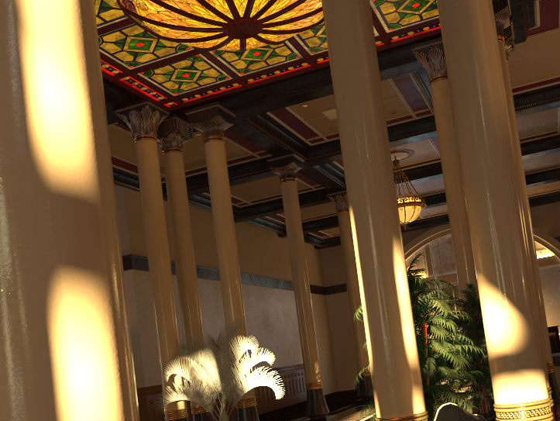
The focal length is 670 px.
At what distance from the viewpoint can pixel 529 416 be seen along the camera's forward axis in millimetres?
4084

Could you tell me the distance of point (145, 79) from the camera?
11.3m

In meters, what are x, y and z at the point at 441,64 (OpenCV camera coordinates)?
(2.41, -2.18, 10.51)

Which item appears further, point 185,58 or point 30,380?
point 185,58

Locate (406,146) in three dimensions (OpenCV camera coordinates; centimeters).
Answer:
(304, -154, 1656)

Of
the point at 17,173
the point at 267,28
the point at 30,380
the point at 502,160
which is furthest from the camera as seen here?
the point at 267,28

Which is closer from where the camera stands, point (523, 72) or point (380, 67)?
point (380, 67)

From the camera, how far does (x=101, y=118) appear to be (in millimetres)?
1688

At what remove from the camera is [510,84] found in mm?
9395

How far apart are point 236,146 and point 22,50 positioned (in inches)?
534

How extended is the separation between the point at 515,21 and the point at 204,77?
193 inches

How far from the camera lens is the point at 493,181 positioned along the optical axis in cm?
444

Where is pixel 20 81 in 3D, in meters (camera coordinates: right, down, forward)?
(-0.56, -0.27, 1.55)

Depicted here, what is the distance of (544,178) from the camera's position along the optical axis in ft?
68.4

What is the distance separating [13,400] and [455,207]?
9252 millimetres

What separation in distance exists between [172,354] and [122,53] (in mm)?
4559

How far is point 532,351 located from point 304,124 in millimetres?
10465

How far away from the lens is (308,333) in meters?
14.2

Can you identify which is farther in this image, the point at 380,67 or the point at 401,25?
the point at 380,67

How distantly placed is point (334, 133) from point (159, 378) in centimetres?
678

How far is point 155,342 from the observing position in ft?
51.1

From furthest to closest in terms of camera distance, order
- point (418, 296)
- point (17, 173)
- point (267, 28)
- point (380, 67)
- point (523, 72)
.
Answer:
point (523, 72), point (380, 67), point (267, 28), point (418, 296), point (17, 173)

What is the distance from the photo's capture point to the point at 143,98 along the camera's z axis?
11894 mm
